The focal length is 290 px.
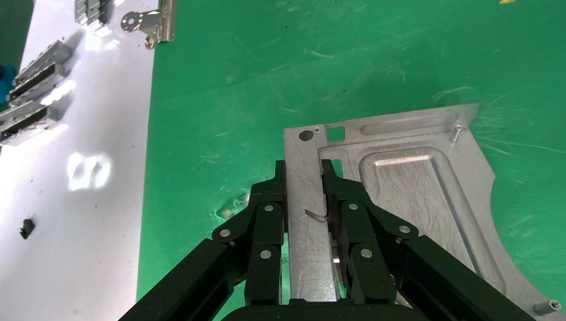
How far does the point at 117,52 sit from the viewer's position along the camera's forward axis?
19.14 inches

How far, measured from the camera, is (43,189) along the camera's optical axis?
45.6 centimetres

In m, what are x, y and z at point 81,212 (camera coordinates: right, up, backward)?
(-0.291, -0.070, -0.414)

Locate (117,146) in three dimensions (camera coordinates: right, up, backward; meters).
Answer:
(-0.244, 0.025, -0.425)

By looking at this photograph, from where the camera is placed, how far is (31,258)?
42.5 centimetres

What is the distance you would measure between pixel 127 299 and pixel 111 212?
116mm

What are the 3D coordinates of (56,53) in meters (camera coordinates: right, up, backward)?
(-0.408, 0.198, -0.516)

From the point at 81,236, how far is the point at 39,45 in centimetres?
43.5

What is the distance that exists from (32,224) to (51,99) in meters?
0.221

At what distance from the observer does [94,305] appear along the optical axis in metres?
0.368

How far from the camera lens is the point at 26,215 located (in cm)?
45.3

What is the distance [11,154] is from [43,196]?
0.135 m

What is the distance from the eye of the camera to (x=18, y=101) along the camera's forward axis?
511mm

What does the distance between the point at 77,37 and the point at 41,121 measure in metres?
0.175

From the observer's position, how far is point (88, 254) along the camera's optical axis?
15.38 inches

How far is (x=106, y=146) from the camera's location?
43.4 centimetres

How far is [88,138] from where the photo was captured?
45.3cm

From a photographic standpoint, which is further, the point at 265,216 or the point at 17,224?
the point at 17,224

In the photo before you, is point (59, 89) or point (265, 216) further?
point (59, 89)

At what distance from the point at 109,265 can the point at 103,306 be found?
0.163ft
